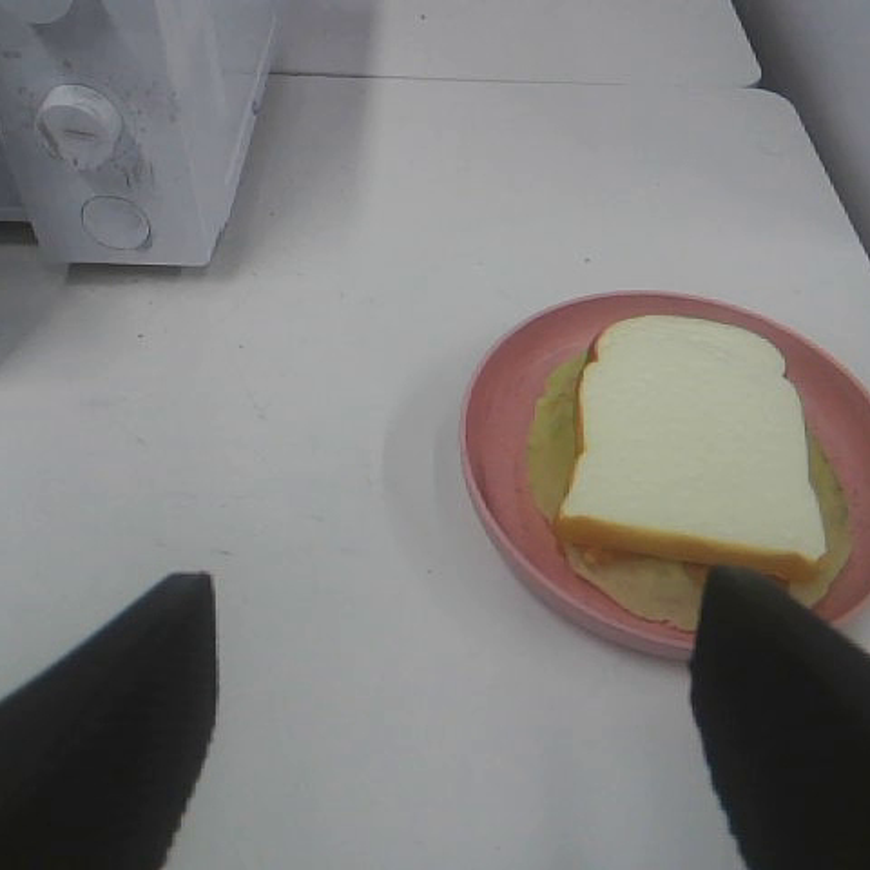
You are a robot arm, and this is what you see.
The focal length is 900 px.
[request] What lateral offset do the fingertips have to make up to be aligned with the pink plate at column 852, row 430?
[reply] 199 mm right
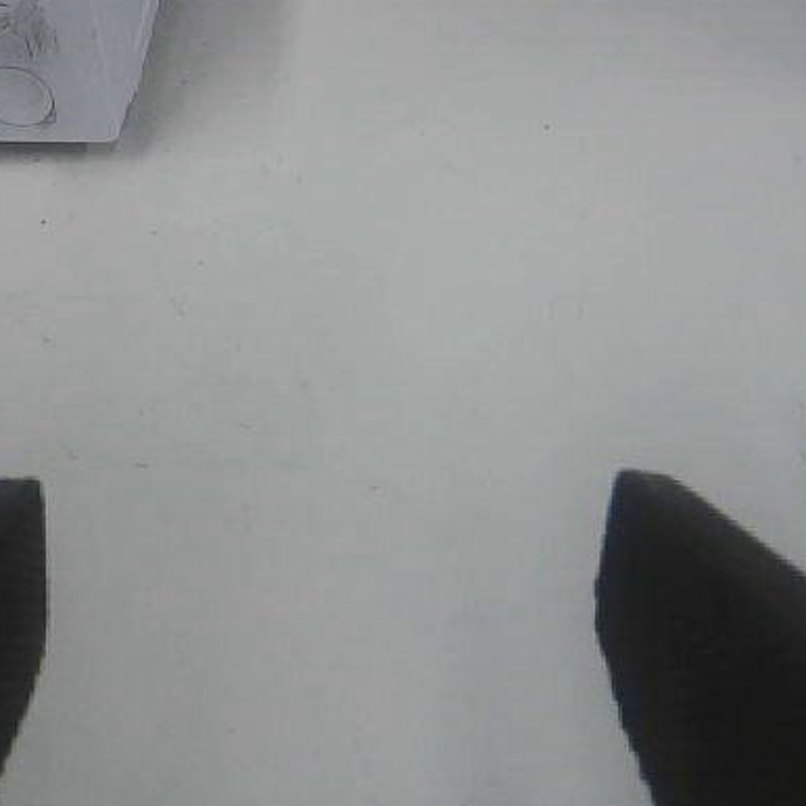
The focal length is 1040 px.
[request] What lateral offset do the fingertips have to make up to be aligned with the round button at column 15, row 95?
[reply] 141 mm left
